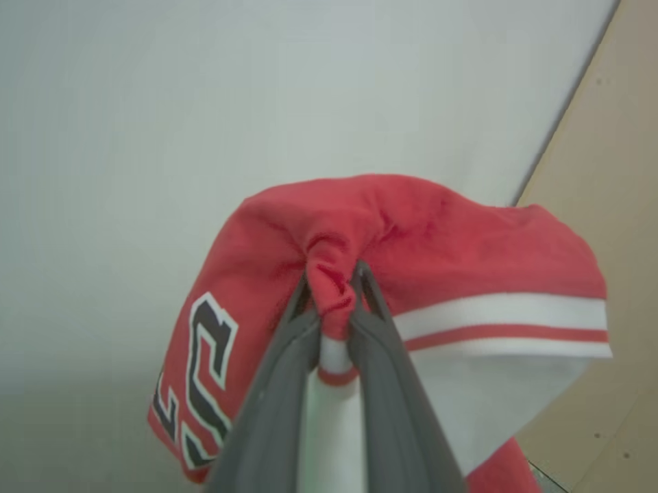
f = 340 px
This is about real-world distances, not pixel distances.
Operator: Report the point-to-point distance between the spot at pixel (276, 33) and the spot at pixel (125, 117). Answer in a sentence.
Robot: The actual distance between the spot at pixel (276, 33) and the spot at pixel (125, 117) is close to 21.3cm.
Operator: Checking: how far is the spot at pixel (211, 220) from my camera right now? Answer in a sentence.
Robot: In this image, the depth of the spot at pixel (211, 220) is roughly 50.0cm.
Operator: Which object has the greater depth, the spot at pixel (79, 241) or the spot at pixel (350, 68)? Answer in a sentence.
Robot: Checking the spot at pixel (79, 241) against the spot at pixel (350, 68), the farther from the camera turns out to be the spot at pixel (350, 68).
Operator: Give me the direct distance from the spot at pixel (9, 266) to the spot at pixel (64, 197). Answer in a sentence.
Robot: From the spot at pixel (9, 266) to the spot at pixel (64, 197) it is 10.4cm.
